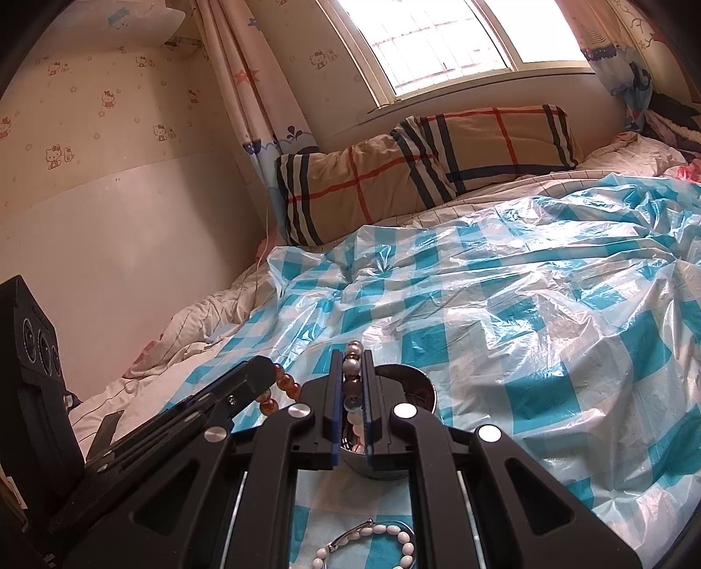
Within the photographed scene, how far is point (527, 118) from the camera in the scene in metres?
0.655

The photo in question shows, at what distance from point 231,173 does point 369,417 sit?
140.8 centimetres

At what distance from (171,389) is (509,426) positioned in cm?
51.0

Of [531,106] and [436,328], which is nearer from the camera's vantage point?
[436,328]

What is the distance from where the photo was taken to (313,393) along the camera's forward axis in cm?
8.9

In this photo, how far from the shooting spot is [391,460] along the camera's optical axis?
0.064m

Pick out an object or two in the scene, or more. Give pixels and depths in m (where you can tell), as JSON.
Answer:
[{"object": "white bead bracelet", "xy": [394, 543]}, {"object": "small round metal bowl", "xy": [421, 385], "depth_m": 0.220}, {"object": "blue-and-white checked plastic sheet", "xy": [548, 328], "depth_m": 0.212}]

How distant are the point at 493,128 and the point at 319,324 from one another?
86.3 centimetres

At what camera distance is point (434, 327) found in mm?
314

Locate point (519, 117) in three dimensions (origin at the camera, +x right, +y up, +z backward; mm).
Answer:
(596, 628, -667)

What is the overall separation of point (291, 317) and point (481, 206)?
0.584 metres

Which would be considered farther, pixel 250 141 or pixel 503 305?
pixel 250 141

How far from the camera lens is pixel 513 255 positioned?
387mm

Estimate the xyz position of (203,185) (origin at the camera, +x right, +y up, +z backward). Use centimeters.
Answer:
(-66.1, 48.1, -100.2)

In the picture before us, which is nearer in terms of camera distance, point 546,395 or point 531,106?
point 546,395

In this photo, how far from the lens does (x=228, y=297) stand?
0.825 metres

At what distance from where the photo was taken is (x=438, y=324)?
31.6 cm

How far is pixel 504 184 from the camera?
2.174 feet
